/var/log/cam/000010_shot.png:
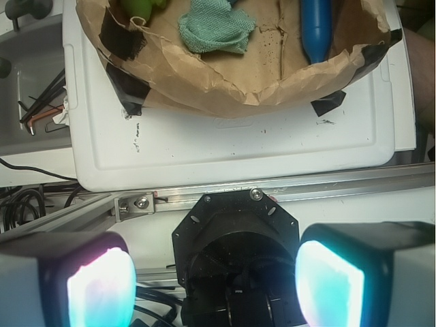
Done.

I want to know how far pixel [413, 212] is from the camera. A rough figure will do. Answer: About 27 centimetres.
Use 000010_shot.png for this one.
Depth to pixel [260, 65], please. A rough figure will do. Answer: About 25 centimetres.
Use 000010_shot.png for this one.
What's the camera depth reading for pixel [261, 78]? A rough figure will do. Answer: About 25 centimetres.
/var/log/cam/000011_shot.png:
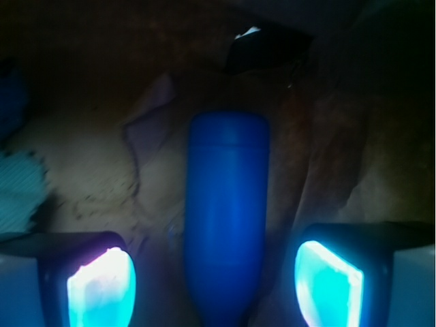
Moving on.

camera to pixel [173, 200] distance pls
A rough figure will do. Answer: About 12 centimetres.
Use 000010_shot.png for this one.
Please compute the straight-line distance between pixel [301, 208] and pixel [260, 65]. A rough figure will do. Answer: About 18 centimetres.
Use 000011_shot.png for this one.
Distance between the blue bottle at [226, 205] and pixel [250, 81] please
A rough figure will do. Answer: About 8 centimetres.
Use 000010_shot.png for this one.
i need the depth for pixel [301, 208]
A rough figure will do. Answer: About 27 centimetres.
